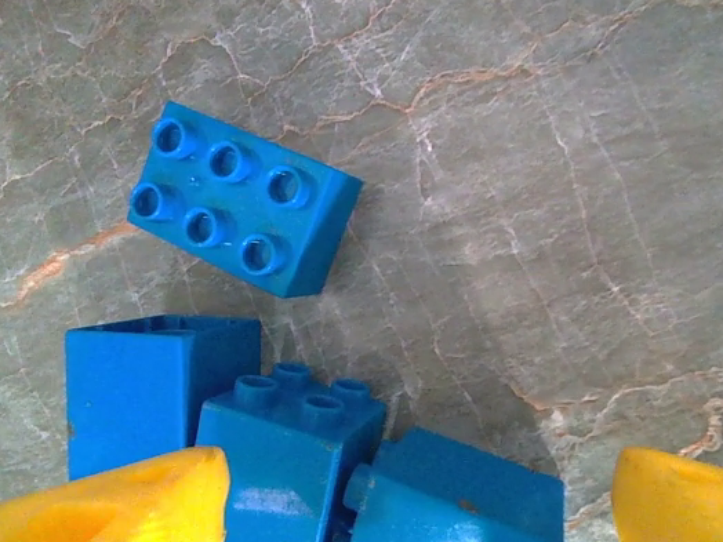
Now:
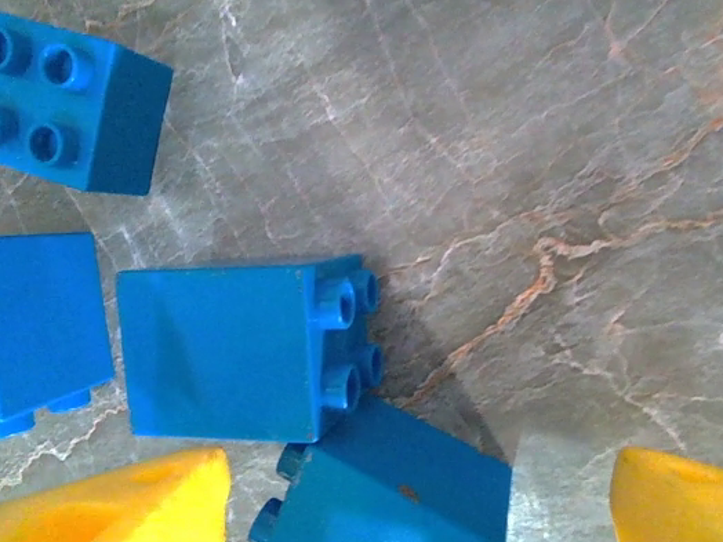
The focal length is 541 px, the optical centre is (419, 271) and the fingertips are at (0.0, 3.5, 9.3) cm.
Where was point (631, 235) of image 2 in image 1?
out of view
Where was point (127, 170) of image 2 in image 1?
[314, 277]
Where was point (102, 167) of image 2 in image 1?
[299, 279]
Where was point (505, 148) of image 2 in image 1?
[687, 307]
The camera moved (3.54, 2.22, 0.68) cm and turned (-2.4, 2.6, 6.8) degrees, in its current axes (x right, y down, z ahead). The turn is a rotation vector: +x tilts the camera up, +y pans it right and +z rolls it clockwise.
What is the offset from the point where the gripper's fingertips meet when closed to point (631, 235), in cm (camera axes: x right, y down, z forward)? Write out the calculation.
In image 1: out of view, so can't triangulate
Depth ~ 11.0 cm
Right of the camera = (x - centre x) * depth / focal length = (631 - 419) * 11.0 / 541 = 4.3 cm
Down from the camera = (y - centre y) * depth / focal length = (235 - 271) * 11.0 / 541 = -0.7 cm
From the fingertips = (right, down, depth) - fingertips = (4.3, -0.7, 11.0) - (0.0, 3.5, 9.3) = (4.3, -4.2, 1.7) cm
If I closed now, would that point be between the fingertips? no
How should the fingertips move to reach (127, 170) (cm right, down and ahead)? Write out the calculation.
In image 1: (314, 277)
Lens distortion: small
Corrected for the turn = (314, 277) rotated by (2.4, -2.6, -6.8) degrees = (288, 268)
Shift in x = 288 - 127 = 161 px
Pixels from centre = 288 - 419 = -131 px
Depth = (focal length * move right - pixels from centre * move ahead) / shift = (541 * 3.54 - (-131) * 0.68) / 161 = (1915.14 - (-89.08)) / 161 = 2004.22 / 161 = 12.4 cm
Right of the camera = (x - centre x) * depth / focal length = (127 - 419) * 12.4 / 541 = -6.7 cm
Down from the camera = (y - centre y) * depth / focal length = (170 - 271) * 12.4 / 541 = -2.3 cm
From the fingertips = (right, down, depth) - fingertips = (-6.7, -2.3, 12.4) - (0.0, 3.5, 9.3) = (-6.7, -5.8, 3.1) cm
If I closed now, would that point be between the fingertips? no
